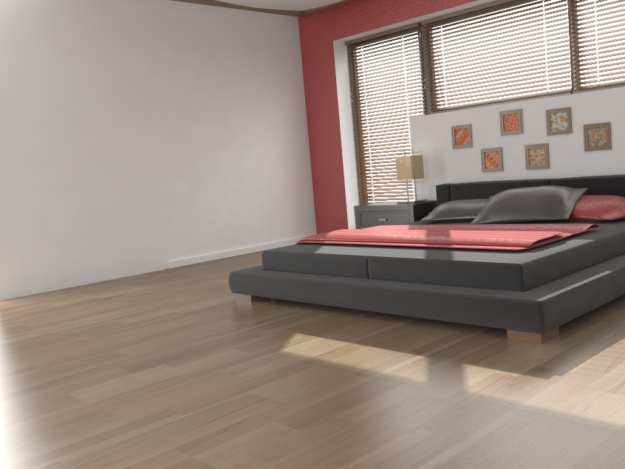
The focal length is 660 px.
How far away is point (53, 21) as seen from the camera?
210 inches

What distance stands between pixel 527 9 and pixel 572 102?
994mm

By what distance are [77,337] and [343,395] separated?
1.89 meters

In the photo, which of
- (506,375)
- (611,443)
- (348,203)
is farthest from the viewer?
(348,203)

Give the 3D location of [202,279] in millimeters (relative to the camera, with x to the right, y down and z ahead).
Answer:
(-875, 360, 5255)

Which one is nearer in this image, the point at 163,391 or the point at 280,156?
the point at 163,391

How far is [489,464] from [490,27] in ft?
15.5

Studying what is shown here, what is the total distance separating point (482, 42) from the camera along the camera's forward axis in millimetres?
5716

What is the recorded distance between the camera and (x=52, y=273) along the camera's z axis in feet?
17.6

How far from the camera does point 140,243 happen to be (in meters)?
5.89

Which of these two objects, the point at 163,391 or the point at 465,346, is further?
the point at 465,346

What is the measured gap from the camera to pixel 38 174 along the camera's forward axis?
5267 mm

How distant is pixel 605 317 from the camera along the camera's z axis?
9.99ft

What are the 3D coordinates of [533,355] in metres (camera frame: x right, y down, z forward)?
(0.88, 0.48, 2.58)

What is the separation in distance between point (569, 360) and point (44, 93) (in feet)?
14.8

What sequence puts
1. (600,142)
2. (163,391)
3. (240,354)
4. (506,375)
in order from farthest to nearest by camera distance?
(600,142) → (240,354) → (163,391) → (506,375)

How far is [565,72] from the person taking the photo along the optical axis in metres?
5.23

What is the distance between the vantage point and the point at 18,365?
3144 millimetres

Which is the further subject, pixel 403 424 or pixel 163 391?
pixel 163 391

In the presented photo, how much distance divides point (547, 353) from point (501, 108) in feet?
10.6

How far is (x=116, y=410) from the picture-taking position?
7.85 feet

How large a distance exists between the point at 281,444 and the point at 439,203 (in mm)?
4054

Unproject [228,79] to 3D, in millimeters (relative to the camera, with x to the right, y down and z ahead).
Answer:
(-831, -1539, 6507)
